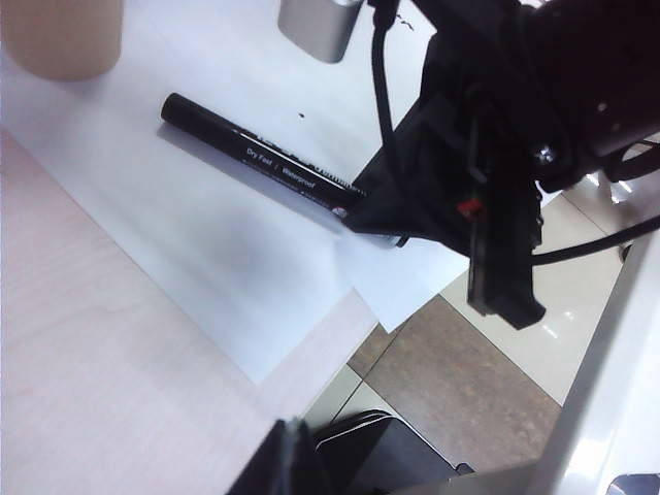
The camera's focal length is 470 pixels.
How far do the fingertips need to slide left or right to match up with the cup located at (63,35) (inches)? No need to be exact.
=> 4 in left
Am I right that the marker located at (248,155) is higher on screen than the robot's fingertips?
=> yes
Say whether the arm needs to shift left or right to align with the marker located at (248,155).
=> left
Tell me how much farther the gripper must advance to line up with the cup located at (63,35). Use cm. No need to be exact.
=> 15 cm
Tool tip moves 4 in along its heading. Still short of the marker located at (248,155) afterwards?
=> yes
